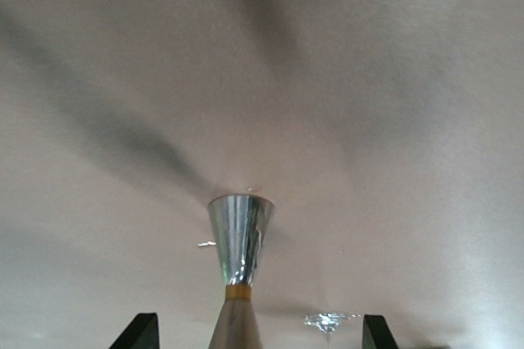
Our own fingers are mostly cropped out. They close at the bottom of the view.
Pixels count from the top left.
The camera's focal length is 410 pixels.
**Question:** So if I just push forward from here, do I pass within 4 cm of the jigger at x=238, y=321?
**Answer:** Yes.

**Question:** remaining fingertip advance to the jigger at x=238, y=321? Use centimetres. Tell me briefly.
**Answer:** I'd say 4.5 cm.

